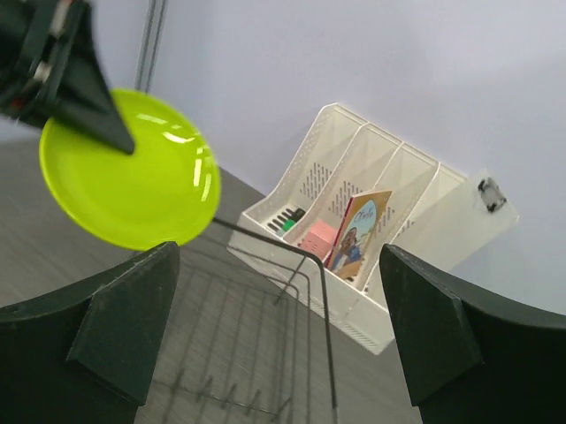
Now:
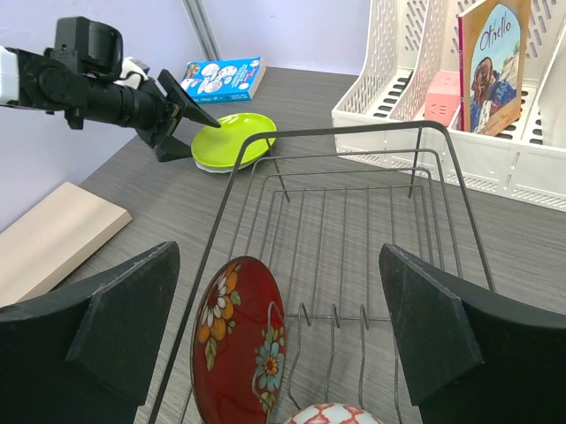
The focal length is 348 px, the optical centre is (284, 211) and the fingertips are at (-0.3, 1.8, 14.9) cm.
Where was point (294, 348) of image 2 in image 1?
[143, 415]
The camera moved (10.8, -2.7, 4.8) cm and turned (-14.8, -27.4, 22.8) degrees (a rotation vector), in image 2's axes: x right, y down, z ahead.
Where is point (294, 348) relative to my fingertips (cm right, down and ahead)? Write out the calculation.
In image 1: (143, 415)
Lens distortion: small
Without the rotation = (143, 415) rotated by (14.8, 27.4, -22.8) degrees = (380, 307)
Shift in x = 380 - 294 = 86 px
Pixels from centre = 380 - 284 = 96 px
Depth = (focal length × move right - pixels from centre × move ahead) / shift = (348 × 10.8 - 96 × 4.8) / 86 = (3758.4 - 460.8) / 86 = 3297.6 / 86 = 38.3 cm
Right of the camera = (x - centre x) × depth / focal length = (294 - 284) × 38.3 / 348 = 1.1 cm
Down from the camera = (y - centre y) × depth / focal length = (348 - 211) × 38.3 / 348 = 15.1 cm
From the fingertips = (right, down, depth) - fingertips = (1.1, 15.1, 38.3) - (-0.3, 1.8, 14.9) = (1.4, 13.3, 23.4) cm
Would closing now pinch that exact spot? no
